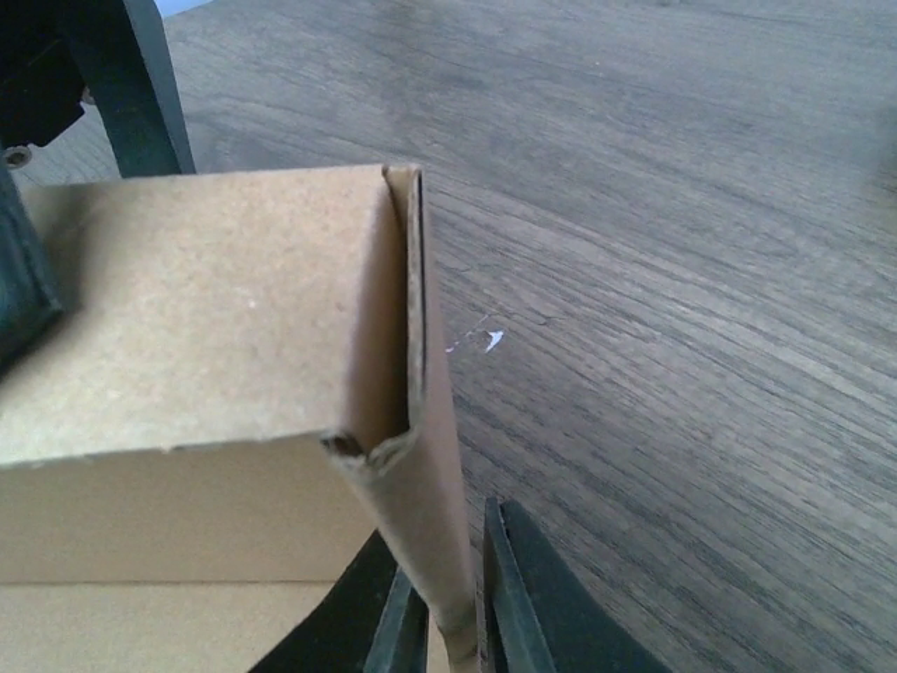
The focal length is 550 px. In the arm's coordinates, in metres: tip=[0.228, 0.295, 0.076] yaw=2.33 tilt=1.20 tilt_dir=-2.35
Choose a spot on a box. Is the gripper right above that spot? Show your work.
Box: at (234, 407)
Where the gripper would land: (454, 533)
Error right in the picture: about -0.012 m
Error up in the picture: about -0.016 m (as if seen from straight overhead; perspective puts the point's pixel above the landing spot)
Picture right, in the arm's axes = (cos(yaw), sin(yaw)) = (cos(2.33), sin(2.33)) = (-0.688, 0.725)
Picture up, in the arm's axes = (-sin(yaw), cos(yaw)) = (-0.725, -0.688)
Move = error right * picture right + error up * picture up = -0.012 * (-0.688, 0.725) + (-0.016) * (-0.725, -0.688) = (0.020, 0.002) m
Target = tip + move = (0.228, 0.295) + (0.020, 0.002) = (0.248, 0.297) m
Distance to move = sqrt(0.020^2 + 0.002^2) = 0.02010 m
Lined up (within 0.02 m)? 0.02010 >= 0.02, so no
